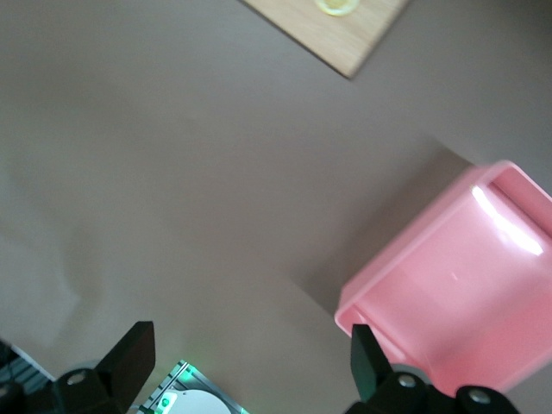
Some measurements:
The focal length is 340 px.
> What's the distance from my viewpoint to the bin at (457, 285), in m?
Maybe 0.554 m.
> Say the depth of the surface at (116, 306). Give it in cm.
About 67.9 cm.
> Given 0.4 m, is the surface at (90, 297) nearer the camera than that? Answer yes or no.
no
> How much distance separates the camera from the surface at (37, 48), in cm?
It's 60.4 cm away.
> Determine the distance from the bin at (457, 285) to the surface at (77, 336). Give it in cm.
Just about 76.3 cm.
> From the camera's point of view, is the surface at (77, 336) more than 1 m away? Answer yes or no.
no
